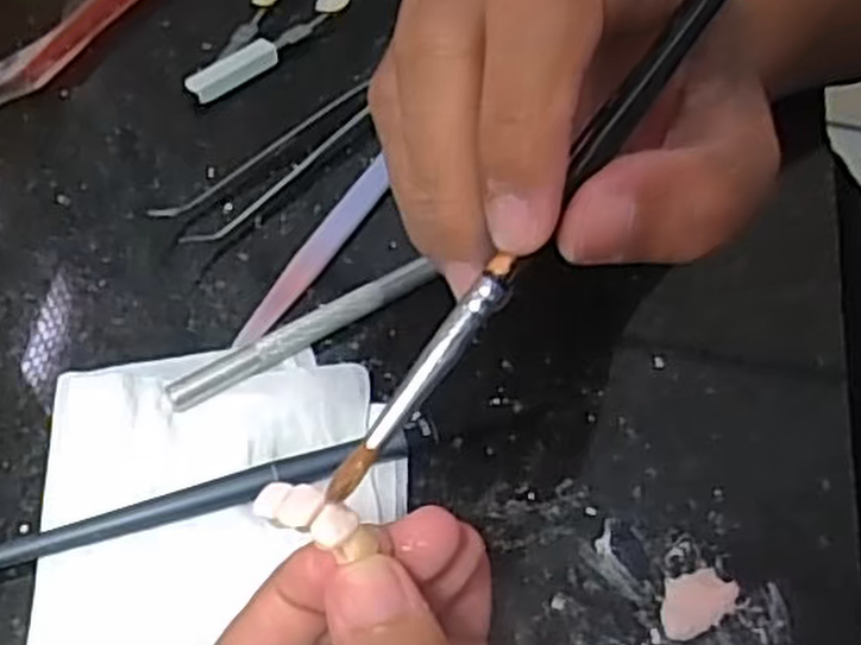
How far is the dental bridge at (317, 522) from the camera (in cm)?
18.7
